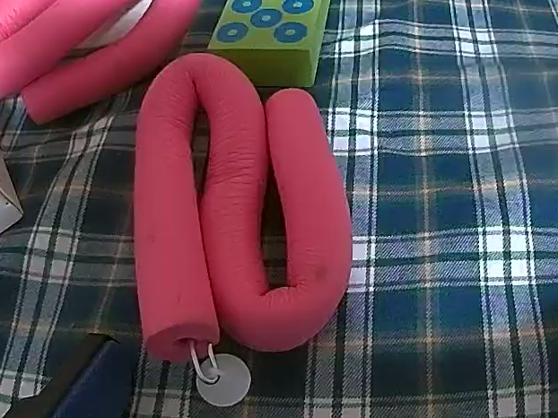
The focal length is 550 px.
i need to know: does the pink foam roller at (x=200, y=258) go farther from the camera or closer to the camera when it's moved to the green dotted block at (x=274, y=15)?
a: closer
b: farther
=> b: farther
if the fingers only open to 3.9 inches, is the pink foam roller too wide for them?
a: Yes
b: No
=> b: No
